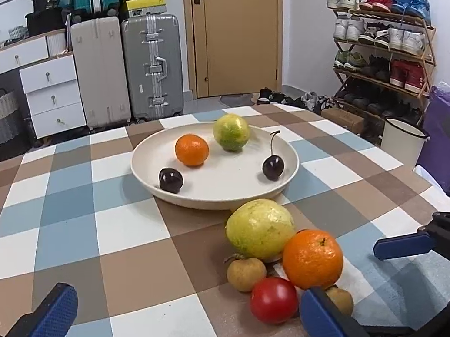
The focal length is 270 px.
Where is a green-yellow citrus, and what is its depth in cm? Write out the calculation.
Location: (232, 133)
Opposite edges: (219, 118), (244, 145)
Span in the image = √((244 − 219)² + (145 − 118)²) = 37 px
Physical span ≈ 5.9 cm
Distance from the camera = focal length × physical span / span in the image = 270 × 5.9 / 37 = 43.1 cm
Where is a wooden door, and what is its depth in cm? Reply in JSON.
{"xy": [234, 14], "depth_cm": 214.4}
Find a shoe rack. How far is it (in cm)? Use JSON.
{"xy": [382, 54], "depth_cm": 136.0}
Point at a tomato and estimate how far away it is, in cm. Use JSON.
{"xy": [273, 299], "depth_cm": 18.6}
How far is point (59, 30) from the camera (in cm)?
138.5
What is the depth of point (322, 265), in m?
0.180
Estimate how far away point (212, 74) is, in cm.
249.0
